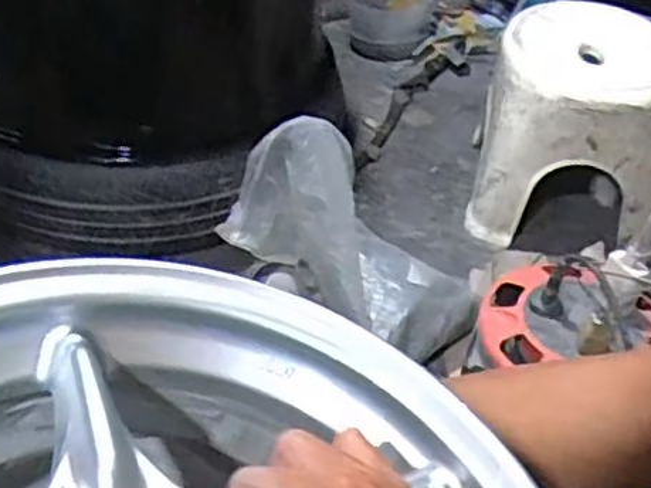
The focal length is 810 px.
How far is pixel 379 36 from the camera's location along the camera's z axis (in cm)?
135.6

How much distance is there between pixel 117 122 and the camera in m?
0.945

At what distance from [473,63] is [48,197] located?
2.415 feet

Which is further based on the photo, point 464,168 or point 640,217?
point 464,168

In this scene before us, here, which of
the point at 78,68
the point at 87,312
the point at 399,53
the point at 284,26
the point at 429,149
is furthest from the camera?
the point at 399,53

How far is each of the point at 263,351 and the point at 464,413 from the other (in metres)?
0.115

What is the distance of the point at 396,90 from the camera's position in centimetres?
127.8

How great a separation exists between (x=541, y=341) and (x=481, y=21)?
2.623 ft

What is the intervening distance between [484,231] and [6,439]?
0.714 m

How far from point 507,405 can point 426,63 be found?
80.8 centimetres

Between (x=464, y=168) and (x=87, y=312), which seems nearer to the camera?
(x=87, y=312)

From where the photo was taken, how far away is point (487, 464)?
0.424 m

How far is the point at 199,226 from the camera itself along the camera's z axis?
961mm

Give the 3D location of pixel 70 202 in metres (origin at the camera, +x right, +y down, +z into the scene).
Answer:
(-0.286, -0.047, 0.920)

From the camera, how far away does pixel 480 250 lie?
103.6 centimetres

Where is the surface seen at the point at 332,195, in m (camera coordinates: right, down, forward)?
(0.007, -0.049, 0.815)

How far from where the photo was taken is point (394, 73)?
130.5cm

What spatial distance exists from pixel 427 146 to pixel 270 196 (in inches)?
17.06

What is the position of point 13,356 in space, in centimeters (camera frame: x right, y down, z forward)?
(-16.0, 5.8, 42.2)

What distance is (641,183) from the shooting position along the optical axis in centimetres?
95.2

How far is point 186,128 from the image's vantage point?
0.958 metres

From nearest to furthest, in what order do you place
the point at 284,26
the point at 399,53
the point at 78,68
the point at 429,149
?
the point at 78,68
the point at 284,26
the point at 429,149
the point at 399,53
